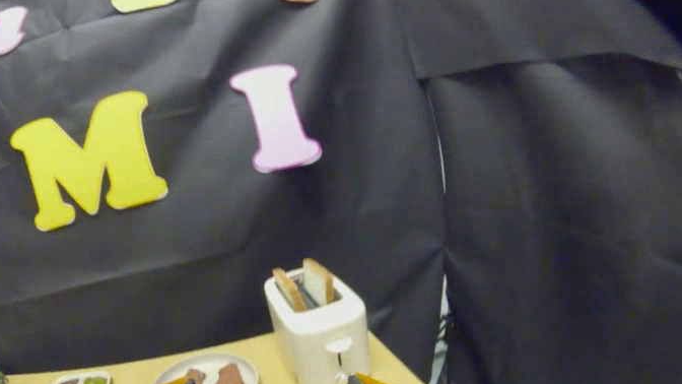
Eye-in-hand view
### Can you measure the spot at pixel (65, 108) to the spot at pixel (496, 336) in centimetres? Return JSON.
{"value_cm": 132.2}

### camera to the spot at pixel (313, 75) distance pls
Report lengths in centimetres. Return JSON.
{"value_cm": 82.1}

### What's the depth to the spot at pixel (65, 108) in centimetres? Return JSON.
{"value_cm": 56.8}

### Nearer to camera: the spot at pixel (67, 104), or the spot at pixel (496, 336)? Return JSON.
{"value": "spot at pixel (67, 104)"}

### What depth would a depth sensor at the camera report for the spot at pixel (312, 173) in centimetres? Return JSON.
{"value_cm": 82.1}

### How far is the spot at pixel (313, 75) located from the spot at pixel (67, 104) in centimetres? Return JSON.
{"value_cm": 62.6}

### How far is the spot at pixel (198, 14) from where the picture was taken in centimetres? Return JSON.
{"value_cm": 71.4}

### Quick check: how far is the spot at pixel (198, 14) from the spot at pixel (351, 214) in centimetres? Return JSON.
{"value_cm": 75.2}

